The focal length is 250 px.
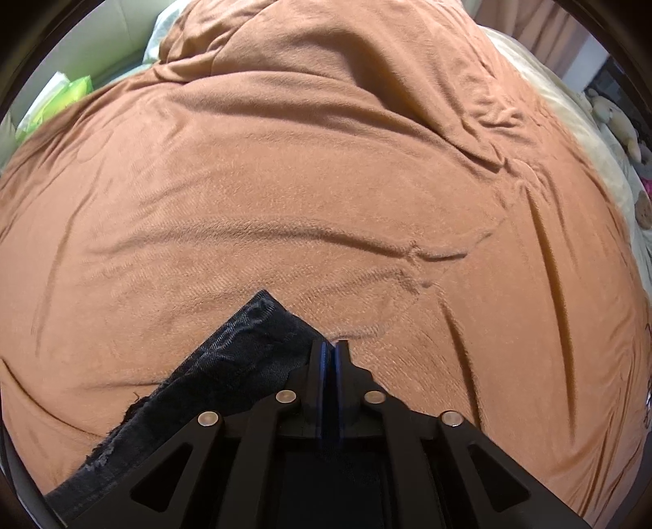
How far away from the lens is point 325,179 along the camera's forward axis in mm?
157

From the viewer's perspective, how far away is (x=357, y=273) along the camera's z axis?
0.454ft

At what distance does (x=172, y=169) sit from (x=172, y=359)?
5.16 inches

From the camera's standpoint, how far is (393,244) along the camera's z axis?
0.484ft

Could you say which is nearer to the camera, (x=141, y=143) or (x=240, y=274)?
(x=240, y=274)

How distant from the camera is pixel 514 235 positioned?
0.17 m

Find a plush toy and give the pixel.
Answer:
(615,118)

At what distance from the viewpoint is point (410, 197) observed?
165 millimetres

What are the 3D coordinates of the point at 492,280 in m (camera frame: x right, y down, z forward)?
(0.119, 0.000, 0.154)

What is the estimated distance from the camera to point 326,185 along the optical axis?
15.5 centimetres

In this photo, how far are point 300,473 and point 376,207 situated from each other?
0.16m

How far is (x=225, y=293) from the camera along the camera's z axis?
0.400ft

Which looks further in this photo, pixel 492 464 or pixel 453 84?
pixel 453 84

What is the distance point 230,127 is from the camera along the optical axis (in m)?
0.16

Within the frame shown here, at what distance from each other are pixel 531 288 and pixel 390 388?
0.15m

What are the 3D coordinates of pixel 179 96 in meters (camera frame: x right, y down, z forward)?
(-0.142, -0.176, 0.158)

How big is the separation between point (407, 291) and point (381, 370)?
0.157 feet

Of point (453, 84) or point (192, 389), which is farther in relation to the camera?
point (453, 84)

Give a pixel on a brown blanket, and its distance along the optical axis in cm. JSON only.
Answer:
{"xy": [326, 183], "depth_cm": 15.6}
